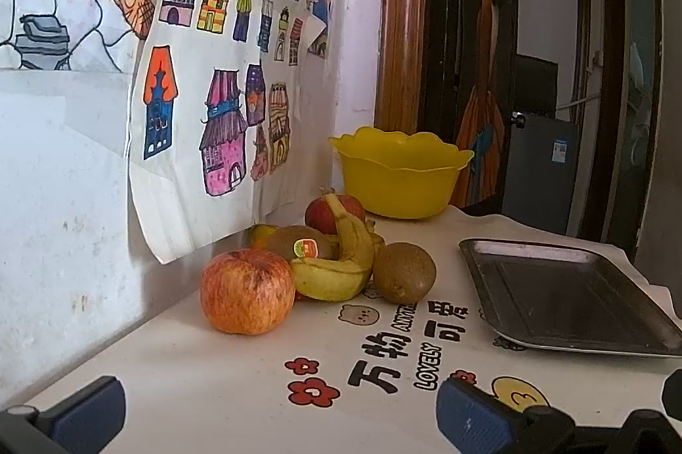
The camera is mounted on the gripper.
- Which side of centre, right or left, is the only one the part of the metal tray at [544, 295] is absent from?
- Left.
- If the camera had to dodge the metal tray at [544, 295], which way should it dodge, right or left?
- Left.
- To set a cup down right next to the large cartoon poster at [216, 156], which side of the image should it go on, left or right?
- Left.
